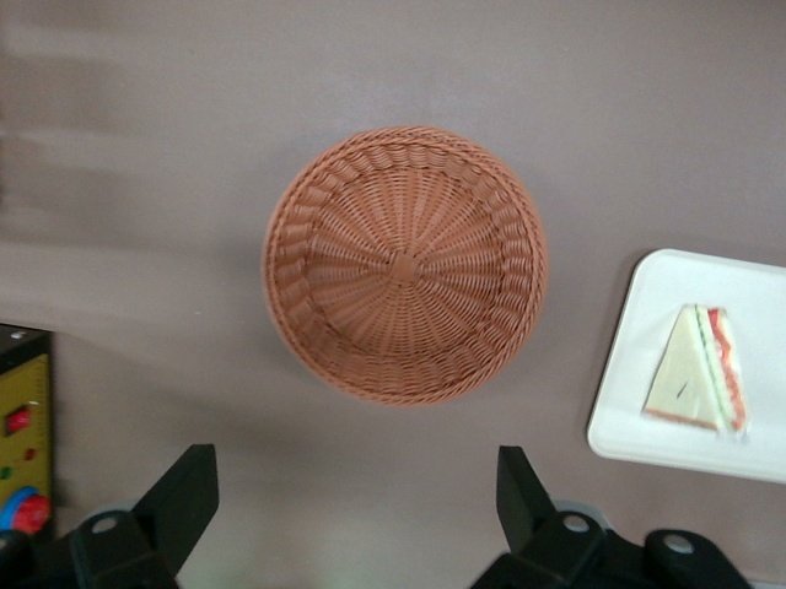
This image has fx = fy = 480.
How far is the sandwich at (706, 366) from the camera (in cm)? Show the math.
True size ≈ 15.2 cm
Edges: (693, 425), (720, 308)
Size in the image = √((720 − 693)² + (425 − 308)²) = 120 px
Depth = focal length × true size / size in the image = 480 × 15.2 / 120 = 60.8 cm
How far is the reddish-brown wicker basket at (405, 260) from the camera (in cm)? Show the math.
True size ≈ 28.9 cm
Edges: (263, 266), (547, 266)
Size in the image = 547 − 263 = 284 px
Depth = focal length × true size / size in the image = 480 × 28.9 / 284 = 48.8 cm
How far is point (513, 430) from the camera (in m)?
0.598
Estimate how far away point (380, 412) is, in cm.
59.2
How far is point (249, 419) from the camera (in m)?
0.595
